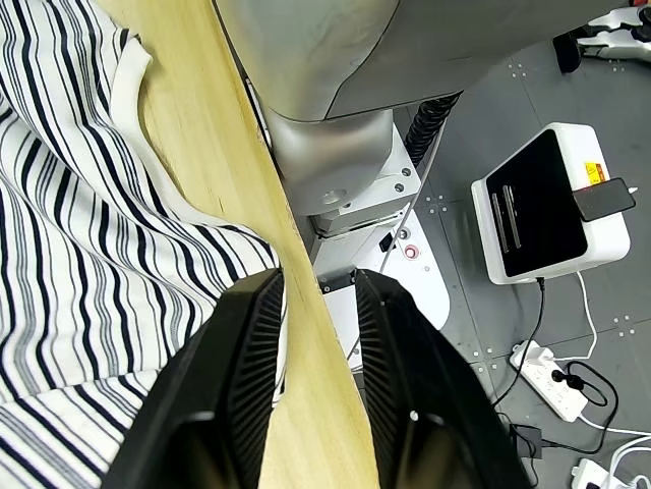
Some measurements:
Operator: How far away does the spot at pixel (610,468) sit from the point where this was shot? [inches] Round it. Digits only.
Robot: 33
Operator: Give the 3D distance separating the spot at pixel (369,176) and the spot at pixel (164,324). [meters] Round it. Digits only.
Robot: 0.19
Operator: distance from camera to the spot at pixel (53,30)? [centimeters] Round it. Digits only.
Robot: 20
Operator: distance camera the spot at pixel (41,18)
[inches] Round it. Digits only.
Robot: 8
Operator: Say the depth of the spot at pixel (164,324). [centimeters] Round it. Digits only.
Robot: 16
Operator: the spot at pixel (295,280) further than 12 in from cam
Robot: No
